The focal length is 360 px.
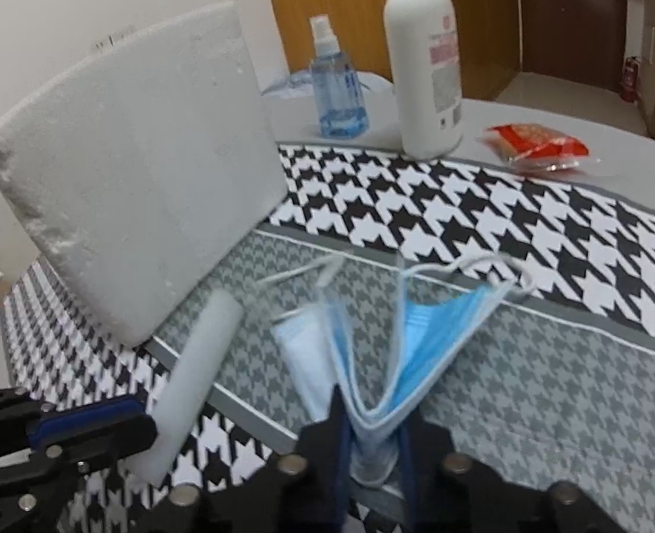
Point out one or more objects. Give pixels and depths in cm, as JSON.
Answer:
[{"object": "big white foam block", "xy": [133, 169], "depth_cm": 17.1}, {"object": "pump bottle", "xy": [422, 69], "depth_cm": 22.3}, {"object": "houndstooth mat", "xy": [634, 373], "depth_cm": 11.1}]

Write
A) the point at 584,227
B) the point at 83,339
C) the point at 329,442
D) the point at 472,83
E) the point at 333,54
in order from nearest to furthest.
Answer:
the point at 329,442, the point at 584,227, the point at 83,339, the point at 333,54, the point at 472,83

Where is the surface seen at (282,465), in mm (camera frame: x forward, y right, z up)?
(75, -12, -47)

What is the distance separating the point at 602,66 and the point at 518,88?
1.052 metres

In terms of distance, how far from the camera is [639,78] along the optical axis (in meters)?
1.880

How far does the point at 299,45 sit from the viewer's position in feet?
4.602

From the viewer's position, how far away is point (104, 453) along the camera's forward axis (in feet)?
0.338

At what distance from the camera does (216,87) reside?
0.644 ft

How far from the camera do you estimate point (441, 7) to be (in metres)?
0.200

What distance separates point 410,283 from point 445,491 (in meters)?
0.129

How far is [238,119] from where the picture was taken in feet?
0.720

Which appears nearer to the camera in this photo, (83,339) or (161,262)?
(161,262)

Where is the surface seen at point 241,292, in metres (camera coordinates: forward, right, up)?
(0.215, -0.053, -0.015)

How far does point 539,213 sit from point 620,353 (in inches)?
4.35

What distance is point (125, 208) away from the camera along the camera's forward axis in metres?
0.173

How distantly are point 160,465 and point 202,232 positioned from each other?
14.2 cm

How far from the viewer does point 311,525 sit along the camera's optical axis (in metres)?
0.062

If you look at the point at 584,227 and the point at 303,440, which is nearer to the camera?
the point at 303,440
